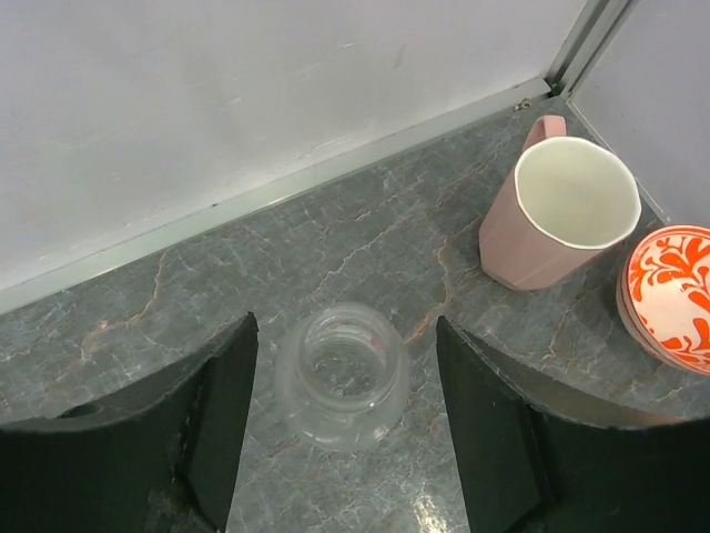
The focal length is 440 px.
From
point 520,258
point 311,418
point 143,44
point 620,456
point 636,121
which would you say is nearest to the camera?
point 620,456

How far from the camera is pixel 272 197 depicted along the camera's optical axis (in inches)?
15.69

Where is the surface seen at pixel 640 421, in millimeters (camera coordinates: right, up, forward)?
(43, -23, 63)

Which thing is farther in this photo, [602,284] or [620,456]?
[602,284]

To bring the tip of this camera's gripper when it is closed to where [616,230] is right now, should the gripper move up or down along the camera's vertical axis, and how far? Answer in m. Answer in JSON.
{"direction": "up", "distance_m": 0.044}

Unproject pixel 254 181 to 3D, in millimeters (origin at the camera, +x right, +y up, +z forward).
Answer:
(-91, 80, 403)

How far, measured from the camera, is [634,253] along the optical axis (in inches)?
12.57

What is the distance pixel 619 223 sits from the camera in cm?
27.5

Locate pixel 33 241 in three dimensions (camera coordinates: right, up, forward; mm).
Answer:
(-251, 20, 338)

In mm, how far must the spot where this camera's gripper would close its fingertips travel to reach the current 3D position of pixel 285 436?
205

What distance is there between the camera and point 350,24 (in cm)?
30.2

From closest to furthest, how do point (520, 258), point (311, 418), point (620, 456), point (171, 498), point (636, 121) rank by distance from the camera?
point (620, 456) → point (171, 498) → point (520, 258) → point (311, 418) → point (636, 121)

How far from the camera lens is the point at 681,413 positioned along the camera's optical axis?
1.101 feet

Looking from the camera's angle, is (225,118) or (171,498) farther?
(225,118)

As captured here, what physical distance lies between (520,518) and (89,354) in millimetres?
351

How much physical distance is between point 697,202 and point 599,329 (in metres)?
0.175

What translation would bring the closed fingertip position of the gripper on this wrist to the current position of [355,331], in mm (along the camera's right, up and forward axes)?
(4, -31, 200)

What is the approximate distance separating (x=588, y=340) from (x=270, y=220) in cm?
28.8

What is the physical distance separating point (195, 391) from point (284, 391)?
0.827ft

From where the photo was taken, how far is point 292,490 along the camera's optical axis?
30.6cm

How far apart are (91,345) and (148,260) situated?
0.080 metres

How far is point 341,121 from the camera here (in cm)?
38.8

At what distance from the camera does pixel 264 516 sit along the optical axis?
29.9cm

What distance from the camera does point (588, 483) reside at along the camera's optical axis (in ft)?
0.184

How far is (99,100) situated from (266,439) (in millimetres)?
253

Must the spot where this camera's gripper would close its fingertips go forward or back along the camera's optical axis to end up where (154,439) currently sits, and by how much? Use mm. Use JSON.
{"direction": "back", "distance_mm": 78}

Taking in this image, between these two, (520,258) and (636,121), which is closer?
(520,258)
